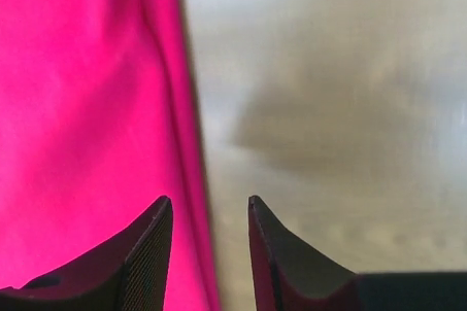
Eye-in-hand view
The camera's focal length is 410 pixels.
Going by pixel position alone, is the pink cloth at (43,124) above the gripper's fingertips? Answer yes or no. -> yes
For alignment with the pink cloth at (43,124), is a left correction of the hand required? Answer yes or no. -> yes
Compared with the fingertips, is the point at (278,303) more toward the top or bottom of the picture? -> bottom
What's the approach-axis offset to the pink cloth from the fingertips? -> approx. 0.056 m
